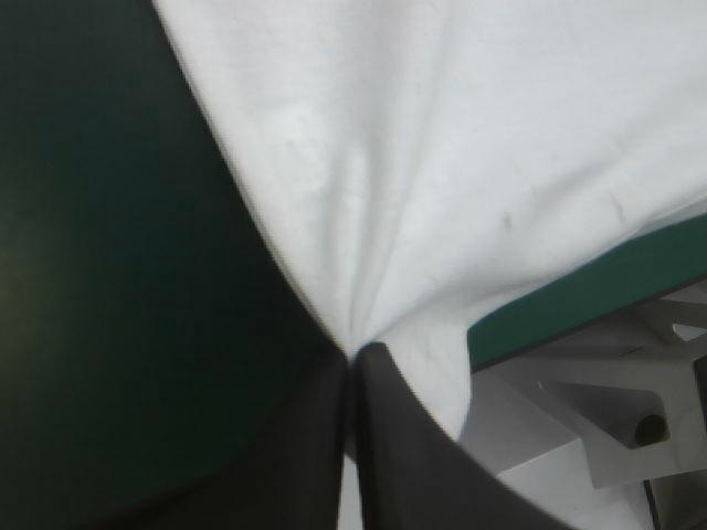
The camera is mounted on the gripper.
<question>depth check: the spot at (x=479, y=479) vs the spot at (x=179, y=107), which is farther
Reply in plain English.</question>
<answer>The spot at (x=179, y=107) is further away.</answer>
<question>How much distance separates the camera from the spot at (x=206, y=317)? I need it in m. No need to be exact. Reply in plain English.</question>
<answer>Estimated at 0.16 metres.</answer>
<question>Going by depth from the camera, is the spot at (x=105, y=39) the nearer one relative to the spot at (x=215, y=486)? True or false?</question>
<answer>False</answer>
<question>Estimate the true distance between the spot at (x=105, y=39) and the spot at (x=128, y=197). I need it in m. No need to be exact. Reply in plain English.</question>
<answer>About 0.04 metres apart.</answer>
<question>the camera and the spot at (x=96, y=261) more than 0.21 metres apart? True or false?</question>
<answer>False</answer>
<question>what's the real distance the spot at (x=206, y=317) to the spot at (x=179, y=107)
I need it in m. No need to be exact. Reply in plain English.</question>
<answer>approx 0.06 metres</answer>
